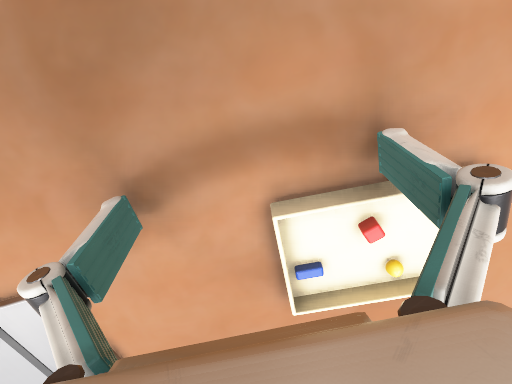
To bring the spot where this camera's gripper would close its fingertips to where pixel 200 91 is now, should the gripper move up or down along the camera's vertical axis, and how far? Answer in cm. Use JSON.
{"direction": "up", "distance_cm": 4.8}

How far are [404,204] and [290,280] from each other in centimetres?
9.6

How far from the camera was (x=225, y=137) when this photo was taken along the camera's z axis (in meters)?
0.171

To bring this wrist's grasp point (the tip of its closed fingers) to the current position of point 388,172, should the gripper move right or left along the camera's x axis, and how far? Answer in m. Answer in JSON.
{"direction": "right", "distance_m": 0.073}

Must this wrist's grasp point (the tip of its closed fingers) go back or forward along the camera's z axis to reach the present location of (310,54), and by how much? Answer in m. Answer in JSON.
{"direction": "back", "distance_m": 0.021}

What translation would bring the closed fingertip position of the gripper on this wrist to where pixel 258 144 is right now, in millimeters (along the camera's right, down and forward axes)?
(4, -22, 1)

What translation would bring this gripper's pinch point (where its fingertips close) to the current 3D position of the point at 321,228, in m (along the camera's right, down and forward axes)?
(0.047, 0.030, 0.028)

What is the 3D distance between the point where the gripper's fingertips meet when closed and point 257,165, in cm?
1.3

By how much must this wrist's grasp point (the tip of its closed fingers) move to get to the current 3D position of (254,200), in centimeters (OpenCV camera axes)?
(0.1, 1.1, 1.9)

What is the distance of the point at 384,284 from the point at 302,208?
0.103 metres

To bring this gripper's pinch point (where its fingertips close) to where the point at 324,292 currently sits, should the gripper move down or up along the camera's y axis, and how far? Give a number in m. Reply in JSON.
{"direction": "down", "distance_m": 0.083}

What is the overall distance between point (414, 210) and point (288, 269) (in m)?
0.095

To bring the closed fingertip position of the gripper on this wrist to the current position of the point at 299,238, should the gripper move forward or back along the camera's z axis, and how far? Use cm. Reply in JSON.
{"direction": "forward", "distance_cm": 3.2}

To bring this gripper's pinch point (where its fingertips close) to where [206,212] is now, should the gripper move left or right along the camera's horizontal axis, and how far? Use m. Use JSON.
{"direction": "left", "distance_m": 0.030}

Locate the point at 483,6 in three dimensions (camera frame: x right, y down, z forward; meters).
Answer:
(0.110, -0.089, 0.143)

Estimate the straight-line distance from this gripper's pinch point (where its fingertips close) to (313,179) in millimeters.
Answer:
41

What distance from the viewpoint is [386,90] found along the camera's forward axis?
0.528ft

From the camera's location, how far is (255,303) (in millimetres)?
238

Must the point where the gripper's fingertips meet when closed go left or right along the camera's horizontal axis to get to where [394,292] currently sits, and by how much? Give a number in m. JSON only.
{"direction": "right", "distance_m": 0.104}

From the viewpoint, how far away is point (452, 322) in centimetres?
4.6
